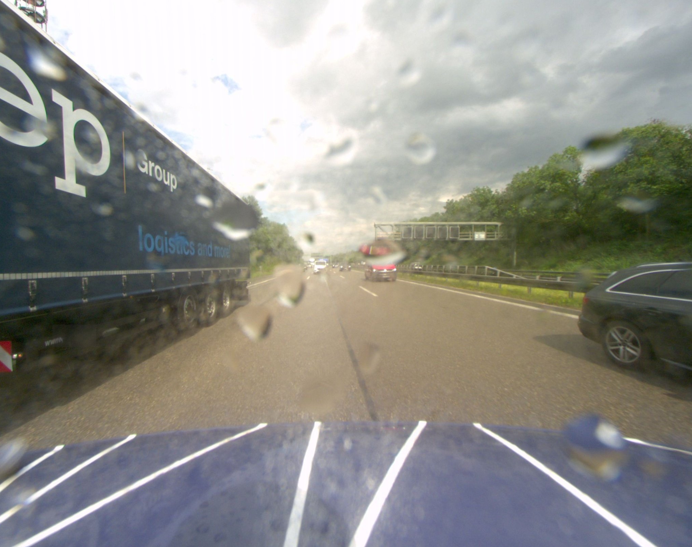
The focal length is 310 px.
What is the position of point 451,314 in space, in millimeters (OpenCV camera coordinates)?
(3058, 1205, 9605)

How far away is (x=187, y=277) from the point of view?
6.25m

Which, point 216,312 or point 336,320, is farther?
point 336,320

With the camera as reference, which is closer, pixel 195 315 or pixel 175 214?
pixel 175 214

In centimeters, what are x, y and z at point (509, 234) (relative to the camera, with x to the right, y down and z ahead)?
(2695, -659, 5460)

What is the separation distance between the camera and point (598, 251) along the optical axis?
138ft

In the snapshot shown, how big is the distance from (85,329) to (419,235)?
4974 cm

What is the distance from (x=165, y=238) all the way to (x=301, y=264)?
5472 cm

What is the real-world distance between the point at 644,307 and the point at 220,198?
9.18 m

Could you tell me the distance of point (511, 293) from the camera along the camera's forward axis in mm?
13316

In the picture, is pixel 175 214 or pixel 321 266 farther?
pixel 321 266

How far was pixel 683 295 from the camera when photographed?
4.05 meters

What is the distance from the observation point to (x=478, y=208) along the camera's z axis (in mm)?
68381

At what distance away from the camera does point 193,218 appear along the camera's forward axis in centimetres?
656

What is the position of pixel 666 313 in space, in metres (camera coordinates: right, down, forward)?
(3.62, 0.45, 3.91)

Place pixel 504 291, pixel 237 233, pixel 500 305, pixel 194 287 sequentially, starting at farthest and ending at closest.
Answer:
pixel 504 291 > pixel 500 305 > pixel 237 233 > pixel 194 287

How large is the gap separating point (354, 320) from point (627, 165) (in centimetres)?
4497

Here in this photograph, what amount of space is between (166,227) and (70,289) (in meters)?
2.49

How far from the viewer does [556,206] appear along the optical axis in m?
47.2

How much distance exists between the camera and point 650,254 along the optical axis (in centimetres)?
3579

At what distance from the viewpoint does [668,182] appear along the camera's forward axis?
3970 centimetres

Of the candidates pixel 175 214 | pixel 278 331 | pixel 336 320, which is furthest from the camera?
pixel 336 320

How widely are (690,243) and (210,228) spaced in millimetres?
44943
